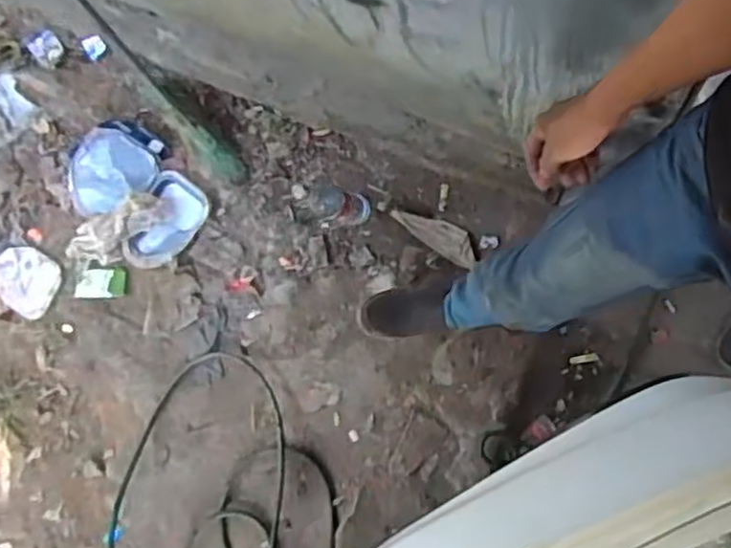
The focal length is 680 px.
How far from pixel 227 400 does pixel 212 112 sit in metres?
0.666

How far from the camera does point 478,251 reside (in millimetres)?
1516

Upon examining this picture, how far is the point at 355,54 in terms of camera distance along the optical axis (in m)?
1.144

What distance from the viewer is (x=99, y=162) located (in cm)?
177.5

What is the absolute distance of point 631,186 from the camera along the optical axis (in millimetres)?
663

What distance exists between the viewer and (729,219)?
1.703 ft

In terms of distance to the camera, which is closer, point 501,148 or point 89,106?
point 501,148

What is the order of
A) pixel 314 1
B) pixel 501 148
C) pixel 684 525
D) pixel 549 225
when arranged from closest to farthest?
pixel 684 525 → pixel 549 225 → pixel 314 1 → pixel 501 148

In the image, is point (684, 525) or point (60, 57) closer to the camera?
point (684, 525)

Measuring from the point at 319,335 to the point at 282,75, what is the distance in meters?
0.573

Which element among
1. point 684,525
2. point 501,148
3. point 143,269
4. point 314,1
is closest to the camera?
point 684,525

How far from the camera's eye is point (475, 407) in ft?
4.808

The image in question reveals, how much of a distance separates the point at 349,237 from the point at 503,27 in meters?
0.839

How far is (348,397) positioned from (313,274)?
0.946 ft

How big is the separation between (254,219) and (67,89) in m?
0.606

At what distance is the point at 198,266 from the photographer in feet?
5.650

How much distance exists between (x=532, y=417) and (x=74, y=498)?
41.72 inches

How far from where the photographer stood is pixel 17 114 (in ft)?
6.158

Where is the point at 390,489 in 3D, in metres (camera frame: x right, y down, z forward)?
(0.071, 0.459, 1.501)

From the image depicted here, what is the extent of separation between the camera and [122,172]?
1.704 metres

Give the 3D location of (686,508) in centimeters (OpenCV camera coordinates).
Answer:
(33.7, 24.5, 66.6)

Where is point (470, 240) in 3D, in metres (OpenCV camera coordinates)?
(0.249, -0.078, 1.526)
